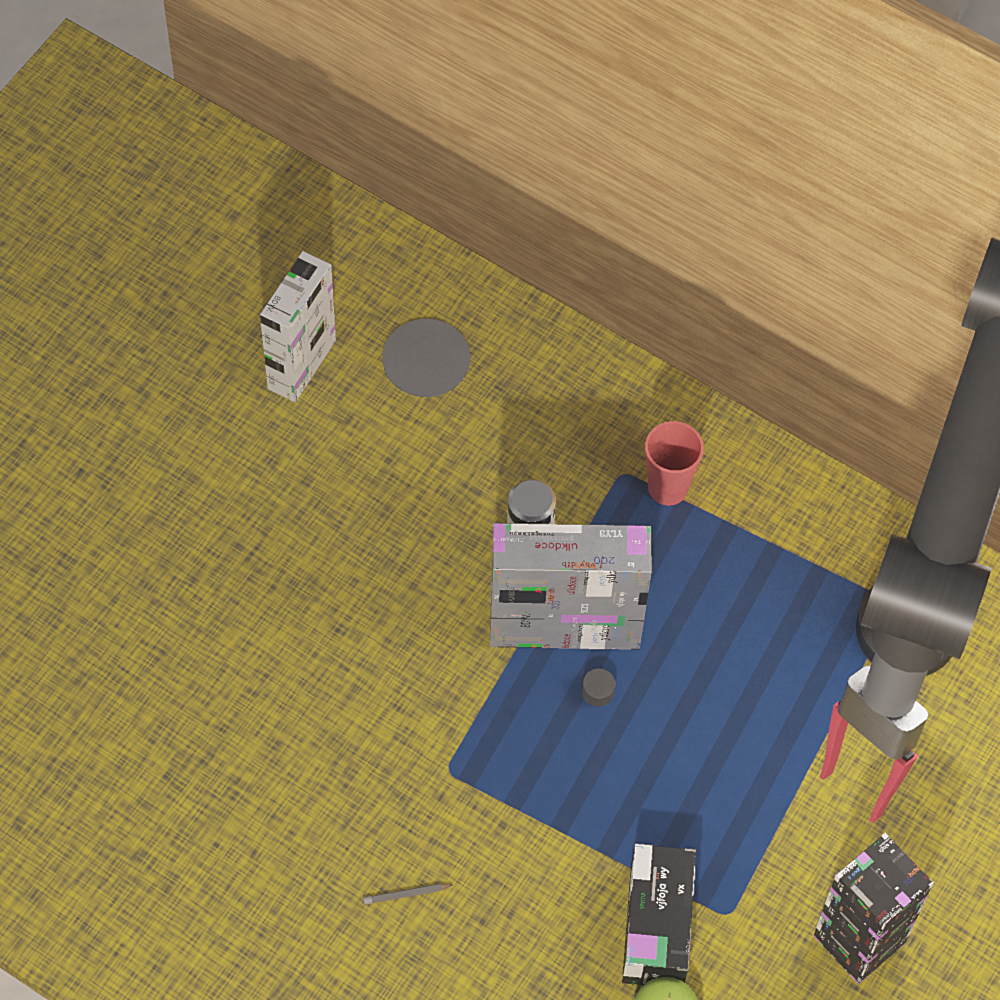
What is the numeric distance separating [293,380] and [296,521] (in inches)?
6.49

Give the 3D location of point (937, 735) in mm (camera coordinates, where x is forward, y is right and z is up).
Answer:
(3252, 489, -263)

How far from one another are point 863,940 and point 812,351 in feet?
2.947

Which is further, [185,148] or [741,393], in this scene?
[741,393]

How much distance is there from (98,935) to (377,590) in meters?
0.504

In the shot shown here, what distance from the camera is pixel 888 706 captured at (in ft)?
9.120

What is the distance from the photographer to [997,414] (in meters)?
2.699

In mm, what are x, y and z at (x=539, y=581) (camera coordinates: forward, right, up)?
(3129, 42, -88)

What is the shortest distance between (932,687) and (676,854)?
0.382 m

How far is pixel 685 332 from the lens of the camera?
3799 mm

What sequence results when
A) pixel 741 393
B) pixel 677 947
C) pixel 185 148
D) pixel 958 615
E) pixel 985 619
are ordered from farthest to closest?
pixel 741 393
pixel 185 148
pixel 985 619
pixel 677 947
pixel 958 615

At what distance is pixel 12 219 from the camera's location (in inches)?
138.98

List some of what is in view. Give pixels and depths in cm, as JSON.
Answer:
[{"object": "coaster", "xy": [426, 358], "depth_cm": 345.0}]

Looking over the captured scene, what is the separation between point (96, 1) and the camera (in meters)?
4.536

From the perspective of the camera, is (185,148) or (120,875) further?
(185,148)

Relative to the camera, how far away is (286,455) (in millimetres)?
3393

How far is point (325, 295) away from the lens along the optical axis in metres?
3.341

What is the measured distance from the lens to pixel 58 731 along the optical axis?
3.233m
